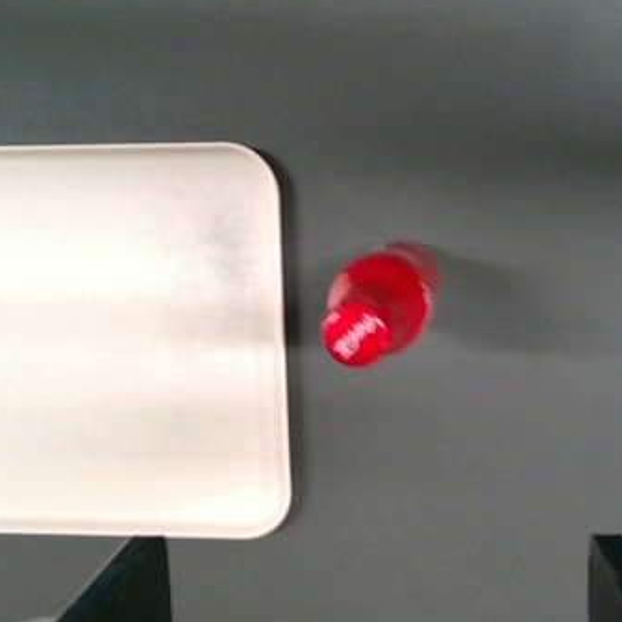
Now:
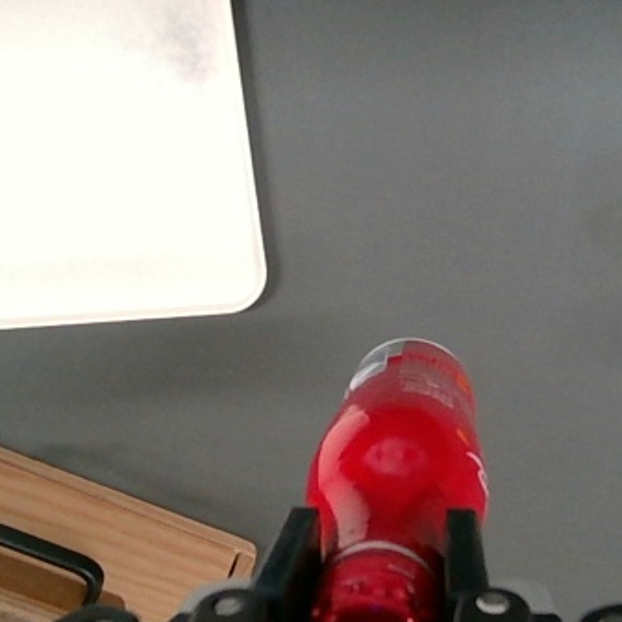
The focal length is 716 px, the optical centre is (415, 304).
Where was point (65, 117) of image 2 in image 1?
[92, 313]
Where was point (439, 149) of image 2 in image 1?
[495, 376]
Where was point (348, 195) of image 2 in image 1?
[390, 418]
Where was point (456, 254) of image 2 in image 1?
[506, 492]
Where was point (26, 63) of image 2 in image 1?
[59, 256]
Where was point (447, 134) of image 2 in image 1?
[504, 360]
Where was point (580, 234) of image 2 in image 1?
out of view
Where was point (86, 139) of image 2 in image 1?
[111, 338]
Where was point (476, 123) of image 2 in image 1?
[538, 351]
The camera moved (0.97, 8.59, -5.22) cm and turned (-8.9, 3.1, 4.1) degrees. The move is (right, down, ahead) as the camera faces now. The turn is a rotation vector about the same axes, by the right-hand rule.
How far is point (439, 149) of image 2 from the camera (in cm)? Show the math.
In image 1: (495, 376)
Lens distortion: small
Without the rotation = (495, 376) rotated by (8.9, -3.1, -4.1) degrees = (457, 260)
Disparity in y = 260 − 149 = 111 px
Pixels from centre = 260 − 304 = -44 px
Depth = (focal length × move down − pixels from centre × move ahead) ÷ disparity = (716 × 8.59 − (-44) × (-5.22)) ÷ 111 = (6150.44 − 229.68) ÷ 111 = 5920.76 ÷ 111 = 53.3 cm
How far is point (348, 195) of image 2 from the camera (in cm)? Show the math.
In image 1: (390, 418)
Lens distortion: small
Without the rotation = (390, 418) rotated by (8.9, -3.1, -4.1) degrees = (356, 309)
Disparity in y = 309 − 195 = 114 px
Pixels from centre = 309 − 304 = 5 px
Depth = (focal length × move down − pixels from centre × move ahead) ÷ disparity = (716 × 8.59 − 5 × (-5.22)) ÷ 114 = (6150.44 − (-26.1)) ÷ 114 = 6176.54 ÷ 114 = 54.2 cm
